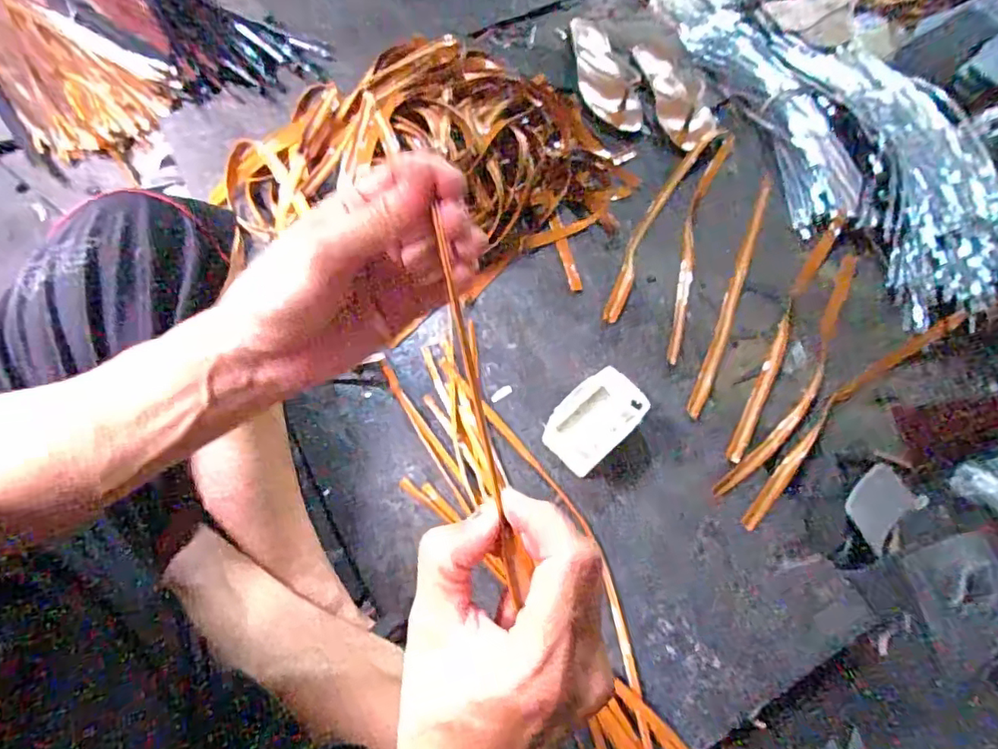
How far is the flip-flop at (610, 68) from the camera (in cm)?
93.7
